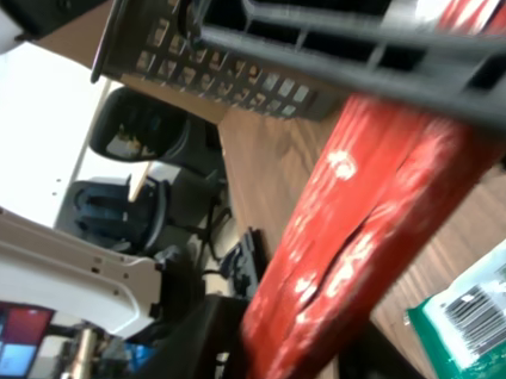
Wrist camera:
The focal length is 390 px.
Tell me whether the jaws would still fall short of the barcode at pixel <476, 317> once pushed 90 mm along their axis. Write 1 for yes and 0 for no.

1

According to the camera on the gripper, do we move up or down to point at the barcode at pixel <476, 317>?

down

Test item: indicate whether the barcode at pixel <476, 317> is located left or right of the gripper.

right

